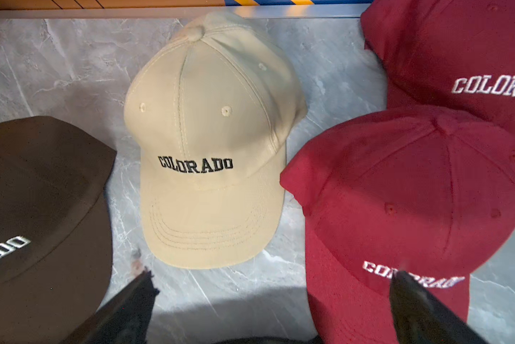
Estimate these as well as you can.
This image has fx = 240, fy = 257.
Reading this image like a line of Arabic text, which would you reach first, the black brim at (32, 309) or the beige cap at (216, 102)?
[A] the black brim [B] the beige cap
[B] the beige cap
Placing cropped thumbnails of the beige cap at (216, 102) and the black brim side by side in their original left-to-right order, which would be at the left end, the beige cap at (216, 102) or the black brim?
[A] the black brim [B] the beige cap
[A] the black brim
